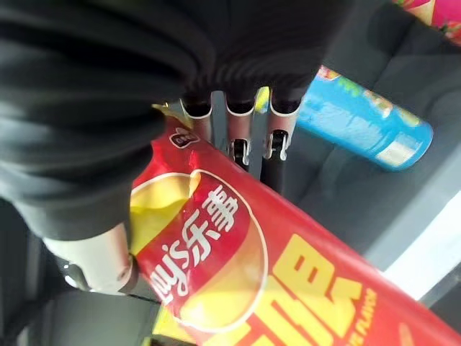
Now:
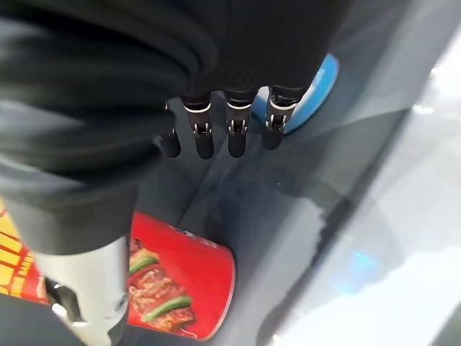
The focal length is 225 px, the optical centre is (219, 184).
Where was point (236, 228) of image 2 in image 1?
[366, 212]
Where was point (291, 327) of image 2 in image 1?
[404, 259]
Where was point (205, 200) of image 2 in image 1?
[332, 188]
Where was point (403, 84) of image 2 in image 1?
out of view
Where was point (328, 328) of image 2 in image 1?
[422, 260]
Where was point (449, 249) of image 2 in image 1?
out of view
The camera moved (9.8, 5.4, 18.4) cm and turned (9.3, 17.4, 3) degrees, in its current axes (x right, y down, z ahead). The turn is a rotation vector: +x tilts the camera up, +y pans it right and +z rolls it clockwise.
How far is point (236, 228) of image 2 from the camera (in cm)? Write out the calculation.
Same point in image 1: (366, 212)
Lens distortion: small
Without the rotation = (366, 212) rotated by (-9.3, -17.4, -3) degrees = (287, 239)
Disparity in x = 287 - 236 = 51 px
Pixels from centre = 287 - 219 = 68 px
Depth = (focal length * move right - pixels from centre * move ahead) / disparity = (225 * 9.8 - 68 * 18.4) / 51 = (2205 - 1251.2) / 51 = 953.8 / 51 = 18.7 cm
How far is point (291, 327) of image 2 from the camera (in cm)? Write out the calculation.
Same point in image 1: (404, 259)
Lens distortion: small
Without the rotation = (404, 259) rotated by (-9.3, -17.4, -3) degrees = (321, 277)
Disparity in y = 277 - 327 = -50 px
Pixels from centre = 277 - 184 = 93 px
Depth = (focal length * move down - pixels from centre * move ahead) / disparity = (225 * 5.4 - 93 * 18.4) / (-50) = (1215 - 1711.2) / (-50) = -496.2 / (-50) = 9.9 cm
